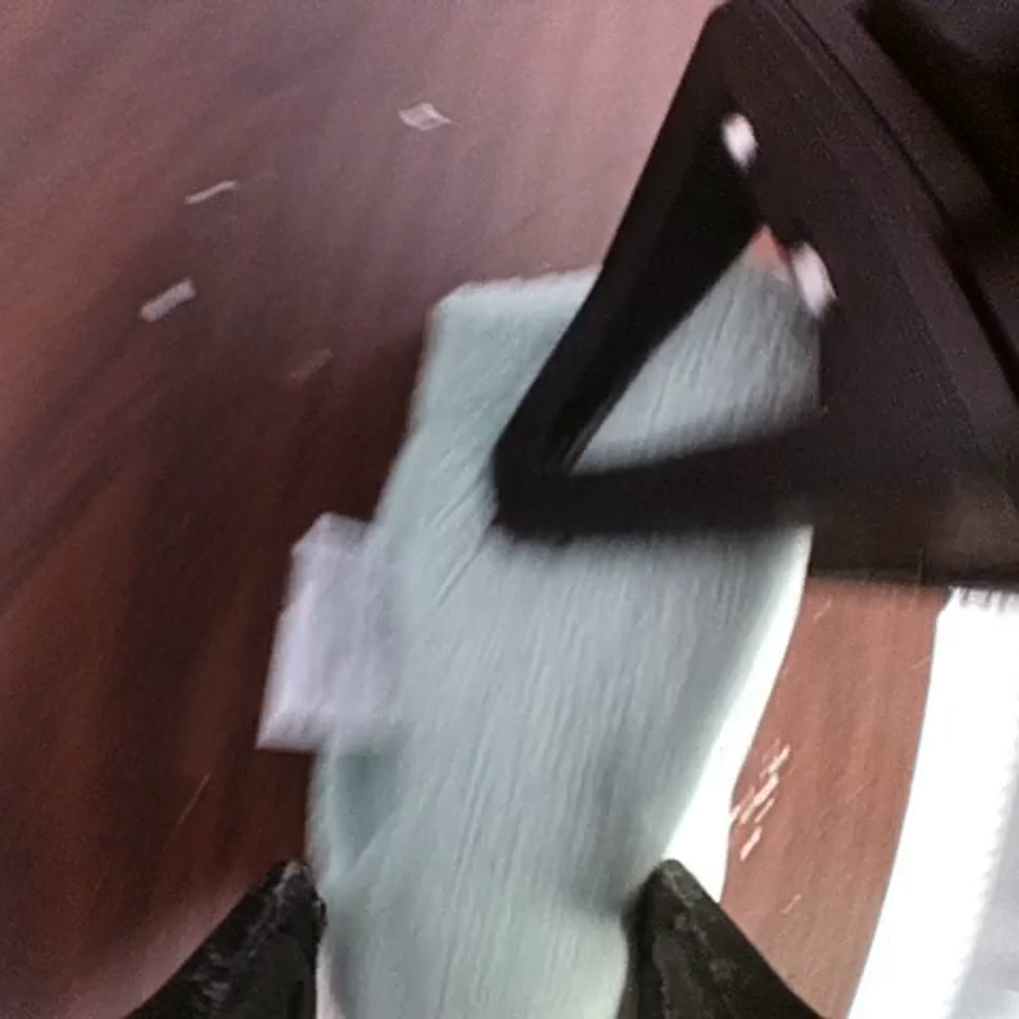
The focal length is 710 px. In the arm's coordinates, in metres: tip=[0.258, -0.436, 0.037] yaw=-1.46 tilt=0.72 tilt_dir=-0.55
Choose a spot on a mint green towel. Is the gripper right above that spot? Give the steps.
Mint green towel: at (572, 674)
Where the gripper would land: (473, 901)
Gap right in the picture ≈ 0.012 m
Gap up in the picture ≈ 0.033 m
Picture right, in the arm's axes = (cos(yaw), sin(yaw)) = (cos(-1.46), sin(-1.46)) = (0.111, -0.994)
Picture up, in the arm's axes = (-sin(yaw), cos(yaw)) = (0.994, 0.111)
Move = gap right * picture right + gap up * picture up = 0.012 * (0.111, -0.994) + 0.033 * (0.994, 0.111) = (0.034, -0.008) m
New position = tip + move = (0.258, -0.436) + (0.034, -0.008) = (0.292, -0.444) m
Distance to move = sqrt(0.034^2 + (-0.008)^2) = 0.035 m
Lined up (within 0.02 m)? 0.035 >= 0.02, so no
